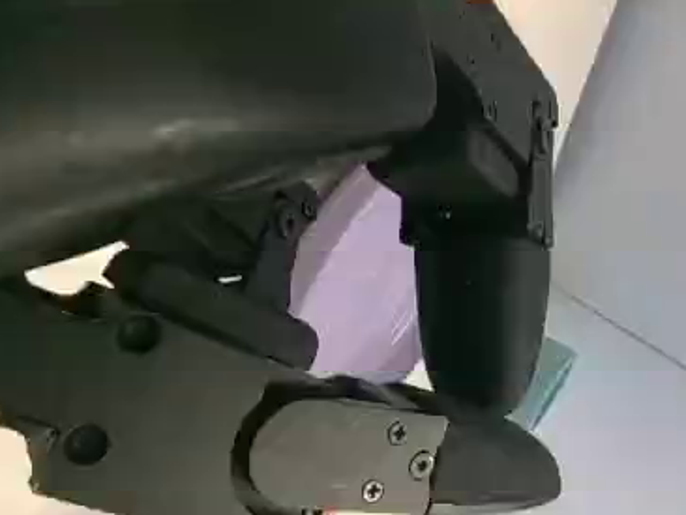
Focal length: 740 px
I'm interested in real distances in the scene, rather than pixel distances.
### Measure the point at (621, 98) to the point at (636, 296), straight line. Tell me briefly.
Close to 0.161 m.

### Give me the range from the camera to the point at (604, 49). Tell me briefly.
Estimated at 0.550 m.

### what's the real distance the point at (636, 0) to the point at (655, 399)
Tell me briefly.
approx 0.324 m

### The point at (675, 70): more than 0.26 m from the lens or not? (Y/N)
Y

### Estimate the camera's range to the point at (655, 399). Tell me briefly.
About 0.600 m.

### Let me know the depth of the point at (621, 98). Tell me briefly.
0.549 m, roughly.

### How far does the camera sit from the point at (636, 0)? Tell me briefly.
0.525 m, roughly.

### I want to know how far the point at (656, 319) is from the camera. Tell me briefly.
0.578 m from the camera.

